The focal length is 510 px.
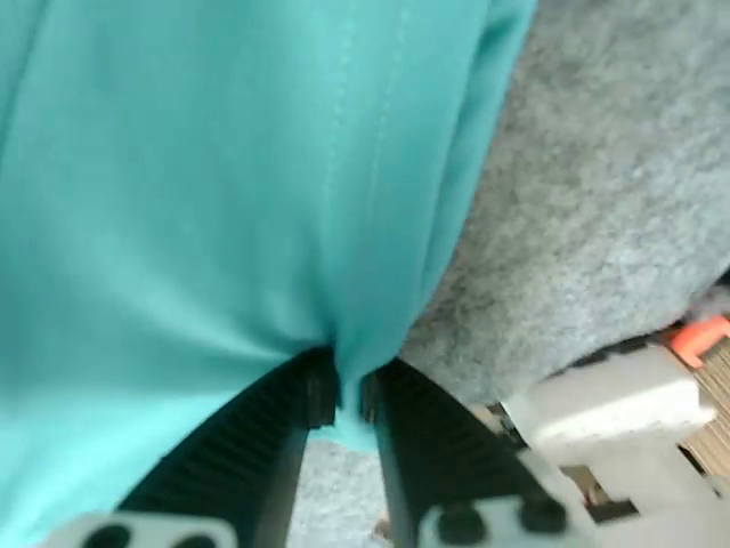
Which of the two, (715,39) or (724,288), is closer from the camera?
(715,39)

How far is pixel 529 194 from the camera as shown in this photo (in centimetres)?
10.0

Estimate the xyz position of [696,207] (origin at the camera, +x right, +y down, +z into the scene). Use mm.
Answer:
(75, -15, 116)

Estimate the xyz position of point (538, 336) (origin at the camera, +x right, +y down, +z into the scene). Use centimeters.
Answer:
(4.4, 1.5, 12.7)

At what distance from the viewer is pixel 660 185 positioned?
0.109 meters

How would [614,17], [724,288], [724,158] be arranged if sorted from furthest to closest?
[724,288] → [724,158] → [614,17]

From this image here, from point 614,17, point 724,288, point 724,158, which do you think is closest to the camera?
point 614,17

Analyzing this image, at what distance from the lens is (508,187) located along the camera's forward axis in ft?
0.321

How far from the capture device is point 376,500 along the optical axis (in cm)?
15.2

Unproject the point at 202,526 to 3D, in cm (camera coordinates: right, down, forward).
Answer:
(-2.3, 3.6, 7.5)

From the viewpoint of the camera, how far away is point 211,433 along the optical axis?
9.8 cm

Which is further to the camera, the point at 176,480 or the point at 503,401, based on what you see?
the point at 503,401

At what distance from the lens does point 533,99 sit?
0.289 ft

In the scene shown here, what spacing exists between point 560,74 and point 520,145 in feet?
0.042

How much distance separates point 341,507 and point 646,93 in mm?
128

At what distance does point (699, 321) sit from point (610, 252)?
0.052 metres

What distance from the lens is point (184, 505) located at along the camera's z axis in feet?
0.266

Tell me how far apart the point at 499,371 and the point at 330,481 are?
54 mm

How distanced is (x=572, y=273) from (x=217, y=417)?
0.082 m

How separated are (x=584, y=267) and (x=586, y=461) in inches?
2.84

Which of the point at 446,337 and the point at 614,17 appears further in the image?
the point at 446,337

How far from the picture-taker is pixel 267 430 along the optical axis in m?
0.099

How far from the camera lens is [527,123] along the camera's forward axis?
3.56 inches
